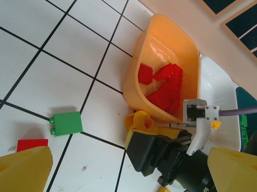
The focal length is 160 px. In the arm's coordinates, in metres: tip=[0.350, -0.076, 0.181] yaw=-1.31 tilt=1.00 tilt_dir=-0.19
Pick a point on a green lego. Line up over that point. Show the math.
Green lego: pixel (66, 123)
Where the gripper would land: (62, 159)
Gap right in the picture ~ -0.005 m (measured in the arm's xy plane; from this camera angle, the point appears right of the landing spot)
Gap up in the picture ~ 0.048 m
Picture right, in the arm's axes = (cos(yaw), sin(yaw)) = (cos(-1.31), sin(-1.31)) = (0.258, -0.966)
Picture up, in the arm's axes = (-sin(yaw), cos(yaw)) = (0.966, 0.258)
Move = gap right * picture right + gap up * picture up = -0.005 * (0.258, -0.966) + 0.048 * (0.966, 0.258) = (0.045, 0.017) m
Target = tip + move = (0.350, -0.076) + (0.045, 0.017) = (0.395, -0.059) m
Length of the move = sqrt(0.045**2 + 0.017**2) = 0.048 m
Lined up before moving (within 0.02 m)? 0.048 >= 0.02, so no
